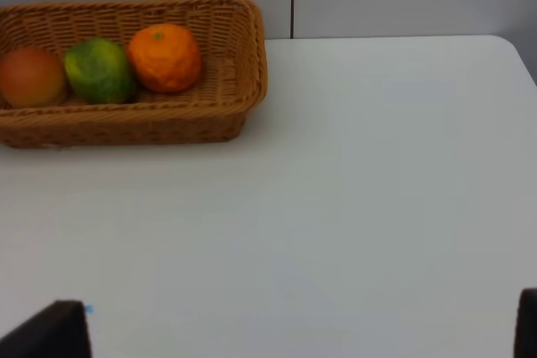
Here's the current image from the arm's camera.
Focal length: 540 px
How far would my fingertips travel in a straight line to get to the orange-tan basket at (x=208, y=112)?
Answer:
It measures 0.372 metres.
